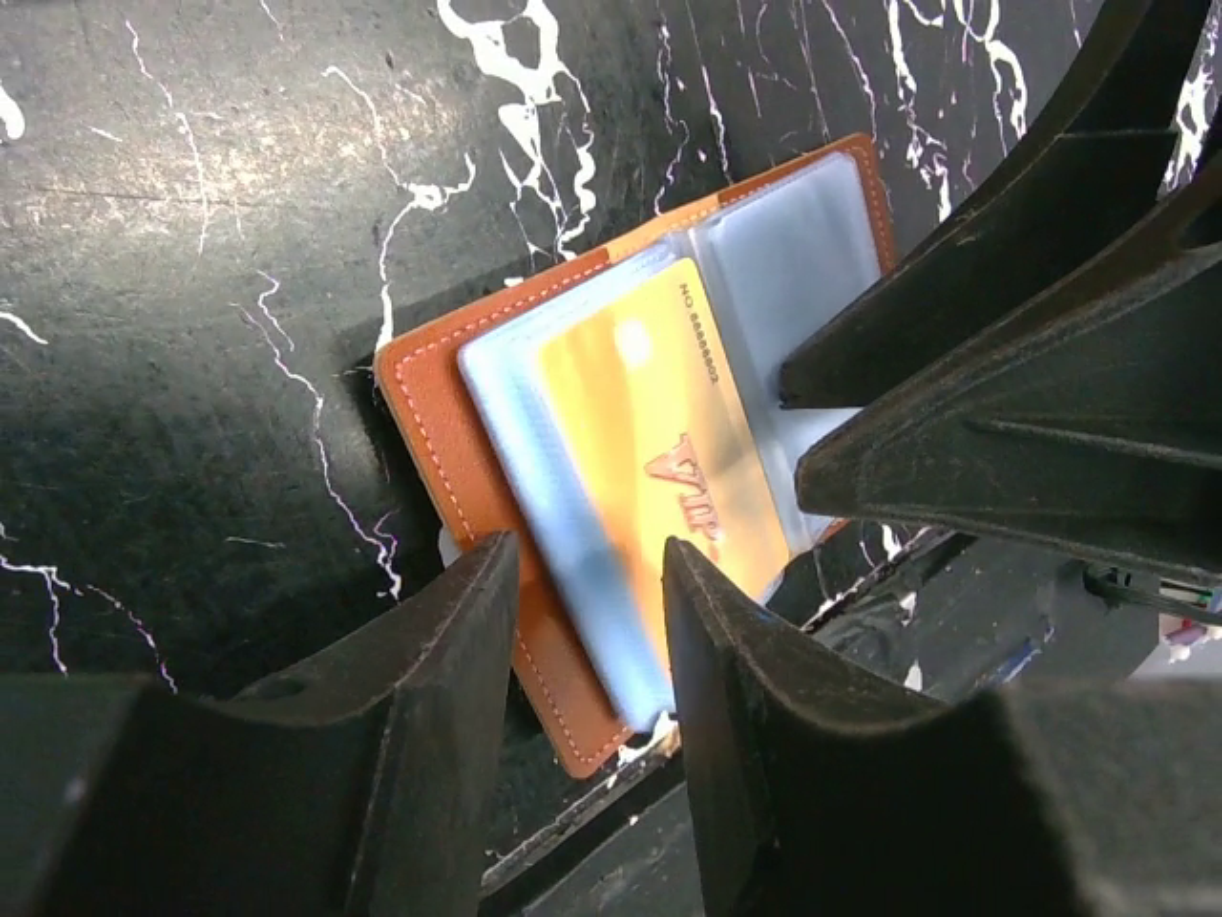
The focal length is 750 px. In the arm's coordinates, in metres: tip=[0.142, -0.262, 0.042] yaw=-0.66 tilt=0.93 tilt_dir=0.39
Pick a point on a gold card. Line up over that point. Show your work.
Gold card: pixel (638, 383)
Going straight down, the gripper lands at: (570, 550)
Gap right in the picture ≈ 0.019 m
Gap up in the picture ≈ 0.034 m
Picture right, in the arm's axes = (cos(yaw), sin(yaw)) = (cos(-0.66), sin(-0.66)) = (0.790, -0.613)
Picture up, in the arm's axes = (-sin(yaw), cos(yaw)) = (0.613, 0.790)
Move = gap right * picture right + gap up * picture up = 0.019 * (0.790, -0.613) + 0.034 * (0.613, 0.790) = (0.036, 0.015) m
Goal = tip + move = (0.142, -0.262) + (0.036, 0.015) = (0.178, -0.247) m
Length of the move = sqrt(0.036^2 + 0.015^2) = 0.039 m
Already lined up (within 0.02 m)? 0.039 >= 0.02, so no
